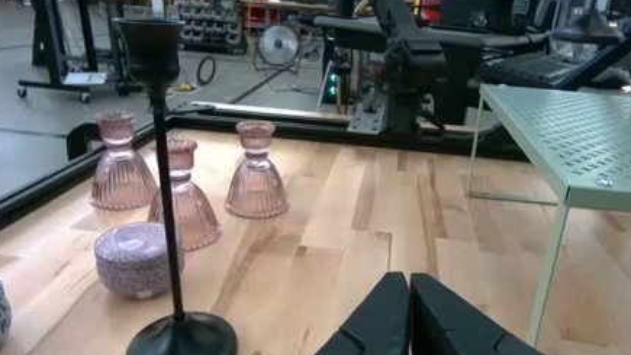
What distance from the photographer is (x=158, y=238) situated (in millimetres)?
367

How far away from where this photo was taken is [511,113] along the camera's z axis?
0.392m

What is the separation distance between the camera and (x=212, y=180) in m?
0.578

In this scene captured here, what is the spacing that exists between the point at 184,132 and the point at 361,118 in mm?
274

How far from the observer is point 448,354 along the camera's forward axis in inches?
2.77

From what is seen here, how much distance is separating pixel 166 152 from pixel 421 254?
0.860 feet

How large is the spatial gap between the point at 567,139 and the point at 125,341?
0.339 meters

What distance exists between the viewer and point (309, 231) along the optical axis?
46.8 cm

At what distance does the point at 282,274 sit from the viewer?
0.396 meters

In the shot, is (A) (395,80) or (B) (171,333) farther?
(A) (395,80)

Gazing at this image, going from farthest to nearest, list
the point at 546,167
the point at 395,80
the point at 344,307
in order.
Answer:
the point at 395,80 > the point at 344,307 > the point at 546,167

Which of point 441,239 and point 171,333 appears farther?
point 441,239

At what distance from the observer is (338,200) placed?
0.533 metres

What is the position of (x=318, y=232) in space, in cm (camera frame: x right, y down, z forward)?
(0.4, 5.5, 46.5)

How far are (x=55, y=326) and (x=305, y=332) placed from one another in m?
0.170

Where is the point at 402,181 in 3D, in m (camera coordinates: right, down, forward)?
(0.111, 0.006, 0.587)

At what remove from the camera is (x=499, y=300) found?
0.370m

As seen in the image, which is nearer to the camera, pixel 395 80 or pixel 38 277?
pixel 38 277

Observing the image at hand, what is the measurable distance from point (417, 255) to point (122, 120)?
327 mm

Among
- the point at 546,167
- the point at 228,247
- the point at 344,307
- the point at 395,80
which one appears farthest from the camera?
the point at 395,80

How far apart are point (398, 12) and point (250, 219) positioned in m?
0.373

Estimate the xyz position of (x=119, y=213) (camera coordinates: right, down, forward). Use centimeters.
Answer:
(-19.2, 3.7, 48.6)

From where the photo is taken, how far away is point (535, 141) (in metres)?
0.321
